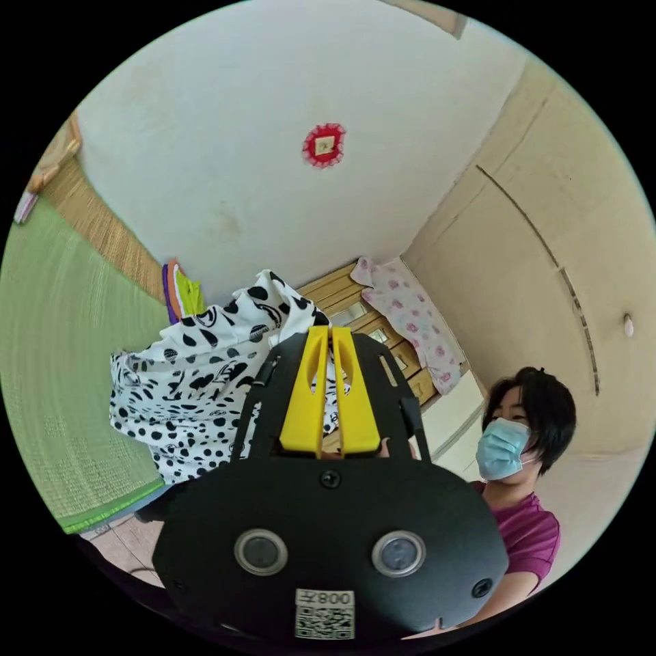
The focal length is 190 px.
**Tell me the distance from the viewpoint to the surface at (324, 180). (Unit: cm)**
~104.0 cm

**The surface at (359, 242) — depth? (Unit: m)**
~2.021 m

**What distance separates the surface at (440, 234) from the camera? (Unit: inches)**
~81.2 in

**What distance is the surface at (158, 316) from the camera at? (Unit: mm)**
~661 mm

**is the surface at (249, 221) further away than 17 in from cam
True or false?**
true

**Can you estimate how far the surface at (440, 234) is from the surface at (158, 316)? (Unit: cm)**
~287.9 cm

